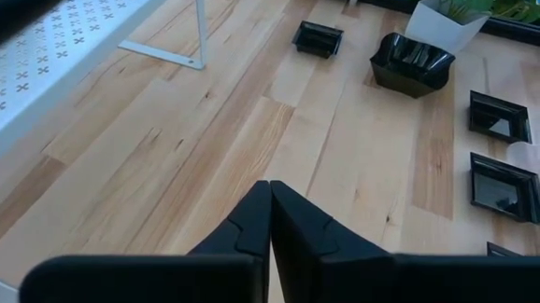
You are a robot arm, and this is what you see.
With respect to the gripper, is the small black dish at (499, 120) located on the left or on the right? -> right
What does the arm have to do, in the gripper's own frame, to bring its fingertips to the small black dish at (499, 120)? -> 28.9 cm right; 3.9 cm down; 24.4 cm forward
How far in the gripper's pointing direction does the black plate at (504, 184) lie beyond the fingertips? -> 17.4 cm
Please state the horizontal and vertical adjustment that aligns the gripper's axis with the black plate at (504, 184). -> 25.2 cm right; 8.6 cm down
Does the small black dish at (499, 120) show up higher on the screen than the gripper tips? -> yes
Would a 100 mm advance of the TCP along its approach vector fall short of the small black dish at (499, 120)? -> yes
